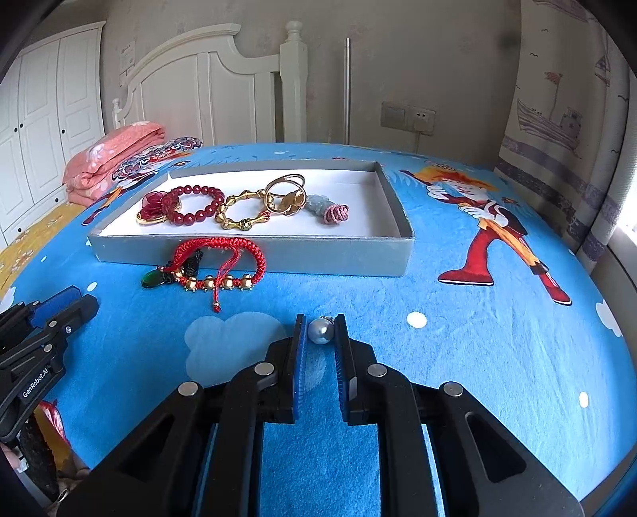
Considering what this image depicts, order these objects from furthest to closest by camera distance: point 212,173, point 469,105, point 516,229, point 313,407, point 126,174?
1. point 126,174
2. point 469,105
3. point 212,173
4. point 516,229
5. point 313,407

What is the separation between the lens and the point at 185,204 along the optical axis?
25.9 cm

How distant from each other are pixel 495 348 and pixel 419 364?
0.180 ft

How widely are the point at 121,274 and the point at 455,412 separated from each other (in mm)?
248

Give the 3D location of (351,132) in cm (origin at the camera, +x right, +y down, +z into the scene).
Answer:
(10.7, -45.2, 76.3)

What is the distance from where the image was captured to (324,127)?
30.99 inches

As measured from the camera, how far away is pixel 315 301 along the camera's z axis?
152 mm

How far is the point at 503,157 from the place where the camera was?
428 mm

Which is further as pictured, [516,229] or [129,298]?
[516,229]

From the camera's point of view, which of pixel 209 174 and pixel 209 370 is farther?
pixel 209 174

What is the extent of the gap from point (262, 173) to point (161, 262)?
6.84 inches

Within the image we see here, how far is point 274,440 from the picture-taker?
86mm

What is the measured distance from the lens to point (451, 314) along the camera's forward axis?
5.50 inches

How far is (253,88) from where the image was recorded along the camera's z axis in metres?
0.729

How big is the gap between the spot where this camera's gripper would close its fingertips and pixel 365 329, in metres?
0.025

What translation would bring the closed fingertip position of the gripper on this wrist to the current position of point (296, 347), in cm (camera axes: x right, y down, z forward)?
(-1.0, -0.4, -3.9)

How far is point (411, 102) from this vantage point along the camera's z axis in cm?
62.4

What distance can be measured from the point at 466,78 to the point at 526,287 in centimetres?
73.7

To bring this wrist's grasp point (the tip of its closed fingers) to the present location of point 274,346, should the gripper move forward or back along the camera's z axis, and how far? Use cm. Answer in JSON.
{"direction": "back", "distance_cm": 3.7}

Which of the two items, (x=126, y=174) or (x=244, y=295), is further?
(x=126, y=174)

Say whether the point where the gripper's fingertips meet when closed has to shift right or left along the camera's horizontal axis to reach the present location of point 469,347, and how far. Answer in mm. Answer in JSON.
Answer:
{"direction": "right", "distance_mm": 87}

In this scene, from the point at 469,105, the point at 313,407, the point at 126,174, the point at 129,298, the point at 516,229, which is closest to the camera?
the point at 313,407

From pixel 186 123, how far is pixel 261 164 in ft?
3.338

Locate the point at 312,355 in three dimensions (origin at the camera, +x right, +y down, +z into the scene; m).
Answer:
(-0.004, 0.048, 0.122)

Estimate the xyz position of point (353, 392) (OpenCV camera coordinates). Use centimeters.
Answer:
(1.0, 4.0, 6.7)

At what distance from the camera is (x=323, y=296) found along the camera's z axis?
15.5cm

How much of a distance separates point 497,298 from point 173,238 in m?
0.241
